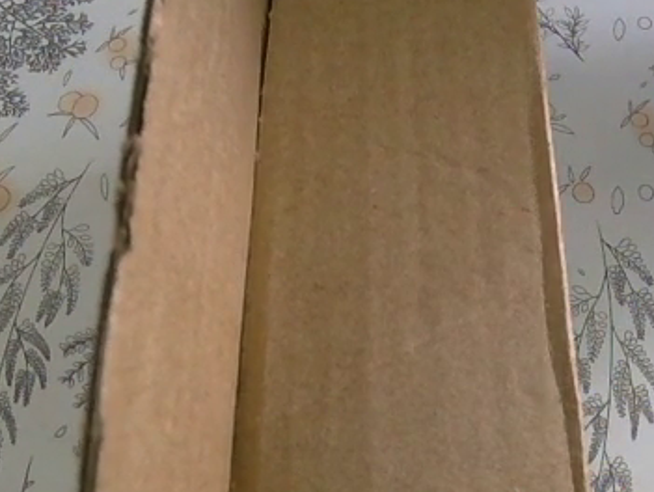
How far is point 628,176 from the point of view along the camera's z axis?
25.7 centimetres

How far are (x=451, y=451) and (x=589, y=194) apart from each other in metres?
0.204

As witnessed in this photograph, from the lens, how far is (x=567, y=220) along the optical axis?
9.86 inches

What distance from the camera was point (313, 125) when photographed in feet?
0.297

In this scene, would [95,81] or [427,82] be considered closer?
[427,82]

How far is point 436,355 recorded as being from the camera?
77 mm

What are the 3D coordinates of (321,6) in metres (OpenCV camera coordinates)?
(0.000, -0.031, 0.100)

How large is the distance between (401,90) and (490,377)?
0.039 metres

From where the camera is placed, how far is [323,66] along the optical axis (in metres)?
0.095

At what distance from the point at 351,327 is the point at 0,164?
0.773 ft

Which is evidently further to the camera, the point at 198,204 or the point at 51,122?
the point at 51,122

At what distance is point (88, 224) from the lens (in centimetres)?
26.3

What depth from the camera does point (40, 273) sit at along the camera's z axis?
0.255 meters

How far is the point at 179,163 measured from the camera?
0.068 metres

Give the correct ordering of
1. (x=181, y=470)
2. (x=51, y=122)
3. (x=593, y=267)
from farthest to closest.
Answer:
(x=51, y=122) → (x=593, y=267) → (x=181, y=470)

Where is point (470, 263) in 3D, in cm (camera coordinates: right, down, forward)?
(1.6, 0.2, 8.2)

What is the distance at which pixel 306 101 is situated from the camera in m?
0.092

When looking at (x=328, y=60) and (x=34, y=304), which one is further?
(x=34, y=304)

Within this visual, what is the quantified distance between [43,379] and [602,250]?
19.0 centimetres

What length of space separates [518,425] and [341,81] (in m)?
0.048

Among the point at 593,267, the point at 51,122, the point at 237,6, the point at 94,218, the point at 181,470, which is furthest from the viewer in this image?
the point at 51,122

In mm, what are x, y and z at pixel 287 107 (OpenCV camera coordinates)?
(-5, -17, 92)

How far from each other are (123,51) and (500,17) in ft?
0.744
